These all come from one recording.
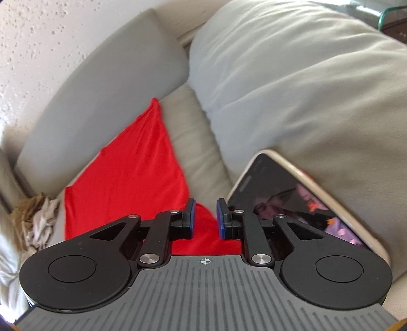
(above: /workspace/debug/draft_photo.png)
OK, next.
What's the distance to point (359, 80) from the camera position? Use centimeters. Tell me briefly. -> Roughly 11.1 centimetres from the viewpoint.
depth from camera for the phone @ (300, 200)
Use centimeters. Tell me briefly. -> I'd estimate 13.5 centimetres.
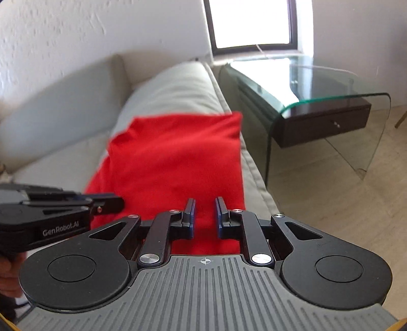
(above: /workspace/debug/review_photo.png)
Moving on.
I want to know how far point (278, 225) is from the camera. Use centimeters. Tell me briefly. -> 8.0 centimetres from the camera.
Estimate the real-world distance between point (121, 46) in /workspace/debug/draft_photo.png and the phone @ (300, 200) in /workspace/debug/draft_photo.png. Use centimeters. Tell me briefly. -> Straight line: 53.6 centimetres.
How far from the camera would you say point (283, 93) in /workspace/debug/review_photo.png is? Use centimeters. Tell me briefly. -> Its depth is about 47.6 centimetres.
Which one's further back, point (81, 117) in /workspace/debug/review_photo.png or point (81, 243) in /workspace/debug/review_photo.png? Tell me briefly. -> Point (81, 117) in /workspace/debug/review_photo.png is further away.
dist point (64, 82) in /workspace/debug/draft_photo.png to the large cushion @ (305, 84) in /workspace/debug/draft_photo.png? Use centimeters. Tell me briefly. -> That's roughly 65.5 centimetres.
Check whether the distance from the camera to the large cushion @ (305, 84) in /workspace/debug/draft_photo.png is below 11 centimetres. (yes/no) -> no
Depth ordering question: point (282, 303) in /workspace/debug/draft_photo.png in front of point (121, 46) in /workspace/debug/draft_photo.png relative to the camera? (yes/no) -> yes
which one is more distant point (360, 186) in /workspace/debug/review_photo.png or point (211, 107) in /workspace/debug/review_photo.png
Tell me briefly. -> Looks like point (360, 186) in /workspace/debug/review_photo.png.
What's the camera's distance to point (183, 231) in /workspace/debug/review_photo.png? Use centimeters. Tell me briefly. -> 9.0 centimetres.
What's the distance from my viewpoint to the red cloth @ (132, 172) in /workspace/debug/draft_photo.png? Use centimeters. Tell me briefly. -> Maybe 33.3 centimetres.
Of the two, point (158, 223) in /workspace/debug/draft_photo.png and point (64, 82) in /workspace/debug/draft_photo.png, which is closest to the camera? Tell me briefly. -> It's point (158, 223) in /workspace/debug/draft_photo.png.
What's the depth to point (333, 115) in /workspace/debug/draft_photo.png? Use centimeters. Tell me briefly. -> Roughly 12.5 centimetres from the viewpoint.
